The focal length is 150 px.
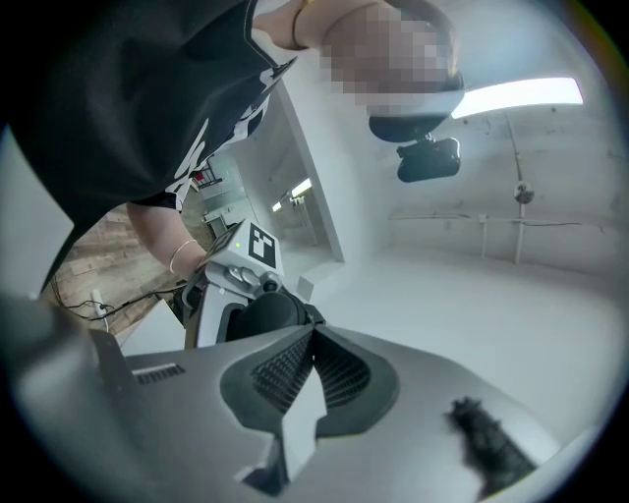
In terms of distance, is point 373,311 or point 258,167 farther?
point 258,167

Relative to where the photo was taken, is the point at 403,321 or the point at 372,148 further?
the point at 372,148

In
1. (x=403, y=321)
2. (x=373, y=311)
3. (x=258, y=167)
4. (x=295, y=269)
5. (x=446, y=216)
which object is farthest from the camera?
(x=258, y=167)

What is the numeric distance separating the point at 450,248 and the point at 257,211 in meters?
5.197

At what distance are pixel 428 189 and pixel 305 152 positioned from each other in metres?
1.648

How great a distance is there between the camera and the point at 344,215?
182.0 centimetres

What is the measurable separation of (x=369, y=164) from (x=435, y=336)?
7.086 ft

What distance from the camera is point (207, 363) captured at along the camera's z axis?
45 mm

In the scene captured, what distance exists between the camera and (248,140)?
3652 millimetres

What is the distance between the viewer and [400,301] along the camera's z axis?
1.231 metres

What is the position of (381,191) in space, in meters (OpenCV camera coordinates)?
(1.004, -0.923, 2.084)

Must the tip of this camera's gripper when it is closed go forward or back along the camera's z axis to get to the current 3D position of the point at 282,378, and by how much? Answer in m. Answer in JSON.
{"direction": "back", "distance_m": 0.037}

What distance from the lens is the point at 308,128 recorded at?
1421mm

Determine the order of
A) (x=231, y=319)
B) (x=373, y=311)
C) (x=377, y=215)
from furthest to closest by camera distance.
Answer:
(x=377, y=215)
(x=373, y=311)
(x=231, y=319)

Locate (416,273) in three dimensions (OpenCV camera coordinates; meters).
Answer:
(1.128, 0.257, 1.486)

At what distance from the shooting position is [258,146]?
353.5 cm

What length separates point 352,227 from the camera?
1.907m

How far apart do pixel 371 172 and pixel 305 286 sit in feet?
6.063

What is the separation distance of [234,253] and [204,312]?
6.7 cm

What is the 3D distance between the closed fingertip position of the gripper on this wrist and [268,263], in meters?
0.110

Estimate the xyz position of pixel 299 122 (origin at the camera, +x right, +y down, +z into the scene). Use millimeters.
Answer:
(-196, -1467, 1370)

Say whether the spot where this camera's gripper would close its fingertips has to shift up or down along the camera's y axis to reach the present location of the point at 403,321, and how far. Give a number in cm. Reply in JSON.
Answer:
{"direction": "down", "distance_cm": 50.9}

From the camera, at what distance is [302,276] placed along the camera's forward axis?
197.6 cm

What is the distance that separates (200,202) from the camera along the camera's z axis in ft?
14.775

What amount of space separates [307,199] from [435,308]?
305.8cm

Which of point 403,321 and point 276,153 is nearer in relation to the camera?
point 403,321

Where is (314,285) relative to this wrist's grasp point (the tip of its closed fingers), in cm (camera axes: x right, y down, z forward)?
(-1.0, 34.2, 156.3)
